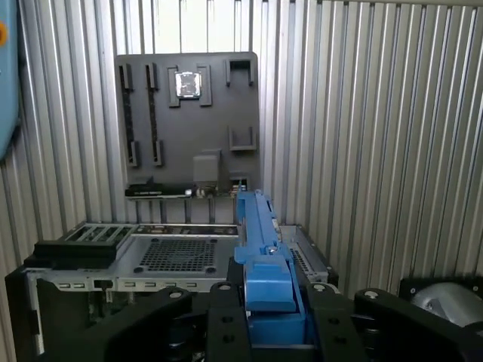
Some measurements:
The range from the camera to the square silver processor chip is 42.4cm.
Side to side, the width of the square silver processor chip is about 3.5cm.
